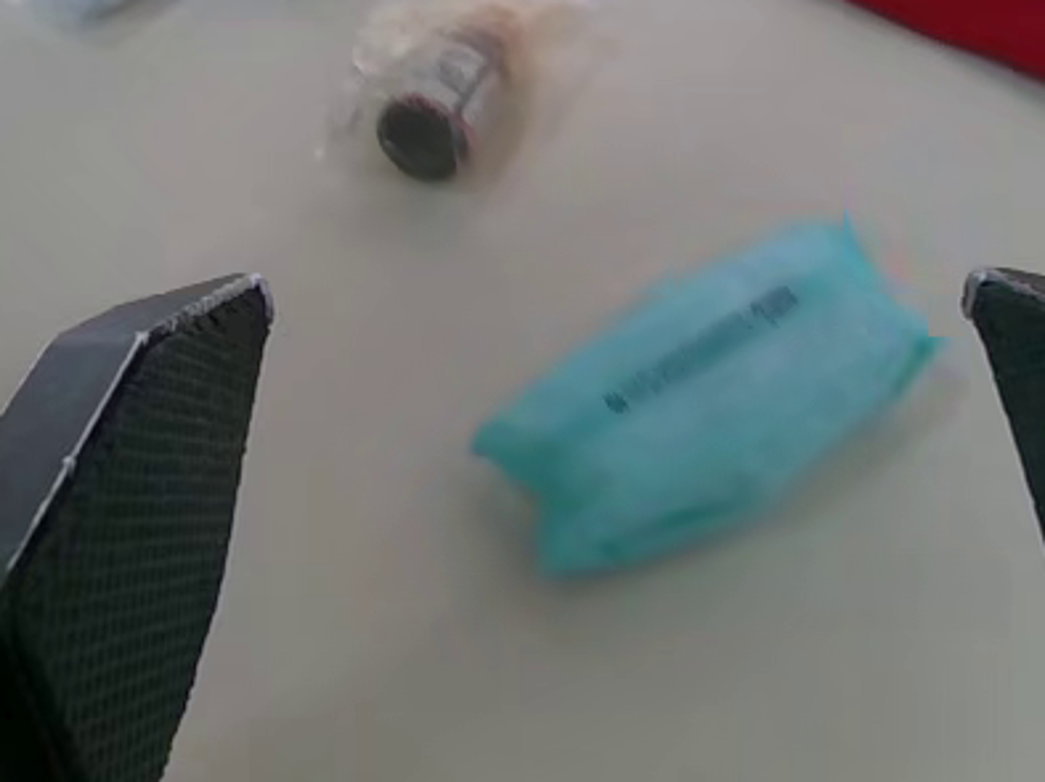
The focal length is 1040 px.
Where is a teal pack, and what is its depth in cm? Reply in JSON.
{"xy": [672, 430], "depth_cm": 20.5}
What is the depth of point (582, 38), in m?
0.33
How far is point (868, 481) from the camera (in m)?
0.21
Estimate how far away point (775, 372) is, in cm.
21.2
